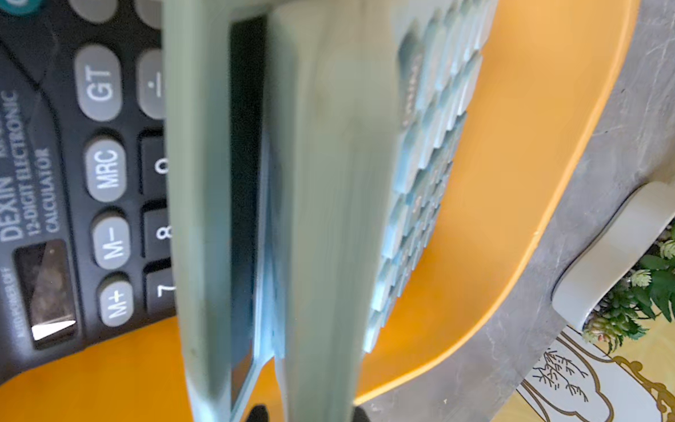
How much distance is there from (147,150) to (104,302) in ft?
0.16

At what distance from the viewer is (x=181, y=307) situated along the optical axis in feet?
0.24

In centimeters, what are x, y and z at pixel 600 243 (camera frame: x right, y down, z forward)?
(26.2, 3.1, 41.3)

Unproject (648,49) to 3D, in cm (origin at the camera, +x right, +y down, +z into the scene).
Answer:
(21.8, -10.7, 29.4)

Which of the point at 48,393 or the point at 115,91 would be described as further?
the point at 48,393

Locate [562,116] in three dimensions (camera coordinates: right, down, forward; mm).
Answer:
(84, -34, 155)

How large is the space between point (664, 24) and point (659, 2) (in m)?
0.03

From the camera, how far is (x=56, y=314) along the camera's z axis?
104mm

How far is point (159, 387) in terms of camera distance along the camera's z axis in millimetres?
125

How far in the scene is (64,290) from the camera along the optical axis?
103mm

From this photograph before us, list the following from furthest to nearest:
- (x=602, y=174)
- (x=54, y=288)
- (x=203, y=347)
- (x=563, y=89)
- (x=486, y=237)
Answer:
(x=602, y=174), (x=486, y=237), (x=563, y=89), (x=54, y=288), (x=203, y=347)

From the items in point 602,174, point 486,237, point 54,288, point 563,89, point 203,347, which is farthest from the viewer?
point 602,174

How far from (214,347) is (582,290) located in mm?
422

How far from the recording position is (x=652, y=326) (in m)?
0.54

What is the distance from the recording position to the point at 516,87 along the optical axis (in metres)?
0.16

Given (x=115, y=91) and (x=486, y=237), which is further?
(x=486, y=237)

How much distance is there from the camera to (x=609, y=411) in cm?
54.9

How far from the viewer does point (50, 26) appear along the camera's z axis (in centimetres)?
7.6

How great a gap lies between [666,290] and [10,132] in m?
0.48

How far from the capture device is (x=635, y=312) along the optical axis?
0.39 meters

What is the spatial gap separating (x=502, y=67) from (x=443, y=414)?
389mm

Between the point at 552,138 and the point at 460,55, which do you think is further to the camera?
the point at 552,138
